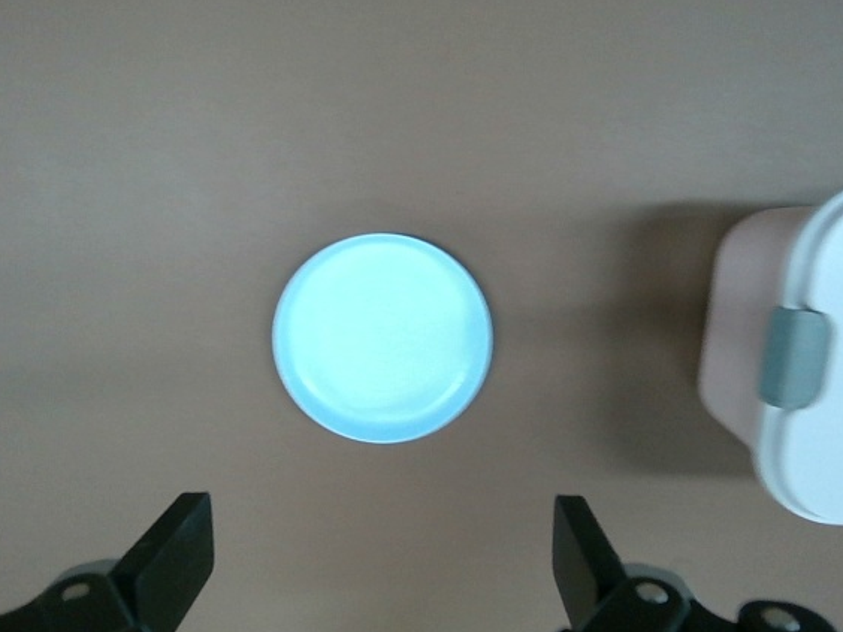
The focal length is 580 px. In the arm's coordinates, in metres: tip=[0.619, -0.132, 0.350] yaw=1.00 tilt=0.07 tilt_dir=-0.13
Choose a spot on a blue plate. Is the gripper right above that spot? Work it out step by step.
Blue plate: at (380, 336)
Where the gripper would land: (396, 321)
Gap right in the picture ~ -0.014 m
Gap up in the picture ~ -0.014 m
Picture right, in the arm's axes = (cos(yaw), sin(yaw)) = (cos(1.00), sin(1.00)) = (0.540, 0.841)
Picture up, in the arm's axes = (-sin(yaw), cos(yaw)) = (-0.841, 0.540)
Move = gap right * picture right + gap up * picture up = -0.014 * (0.540, 0.841) + (-0.014) * (-0.841, 0.540) = (0.004, -0.019) m
Goal = tip + move = (0.619, -0.132) + (0.004, -0.019) = (0.623, -0.151) m
Distance to move = sqrt(0.004**2 + (-0.019)**2) = 0.019 m
Lined up (within 0.02 m)? 0.019 < 0.02, so yes
